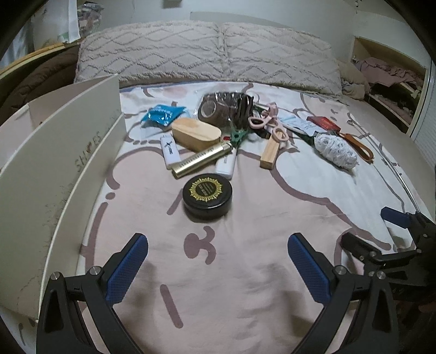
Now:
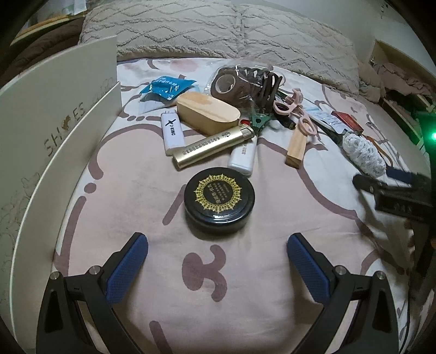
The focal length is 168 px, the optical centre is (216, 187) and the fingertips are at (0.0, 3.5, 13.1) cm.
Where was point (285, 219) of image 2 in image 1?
[260, 206]
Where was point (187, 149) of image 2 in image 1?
[182, 163]
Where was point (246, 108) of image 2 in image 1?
[227, 127]
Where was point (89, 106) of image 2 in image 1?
[103, 134]
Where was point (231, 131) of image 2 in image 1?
[214, 147]
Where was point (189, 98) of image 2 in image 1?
[181, 124]
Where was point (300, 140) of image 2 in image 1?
[273, 147]
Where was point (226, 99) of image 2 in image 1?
[210, 121]
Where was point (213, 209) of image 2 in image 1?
[202, 199]
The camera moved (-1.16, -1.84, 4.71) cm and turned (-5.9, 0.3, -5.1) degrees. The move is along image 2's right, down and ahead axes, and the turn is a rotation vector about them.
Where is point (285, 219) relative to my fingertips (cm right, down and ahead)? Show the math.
Same point in image 1: (260, 206)
Lens distortion: too large to triangulate
Depth ≈ 12.1 cm
Right of the camera ≈ 5.4 cm
Down from the camera ≈ 2.5 cm
Offset = (right, down, depth) − fingertips = (5.4, 2.5, 12.1) − (0.0, 3.5, 13.1) = (5.4, -1.0, -1.0) cm
Between the fingers? no
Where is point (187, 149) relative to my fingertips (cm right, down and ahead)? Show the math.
Same point in image 1: (182, 163)
Lens distortion: small
With the camera's turn undone = (182, 163) rotated by (5.9, -0.3, 5.1) degrees = (183, 142)
Parallax in y = 142 − 149 = -7 px, too small to triangulate
Depth ≈ 14.4 cm
Right of the camera = (x − centre x) × depth ÷ focal length = (187 − 216) × 14.4 ÷ 168 = -2.5 cm
Down from the camera = (y − centre y) × depth ÷ focal length = (149 − 187) × 14.4 ÷ 168 = -3.3 cm
Offset = (right, down, depth) − fingertips = (-2.5, -3.3, 14.4) − (0.0, 3.5, 13.1) = (-2.5, -6.8, 1.3) cm
Between the fingers? no
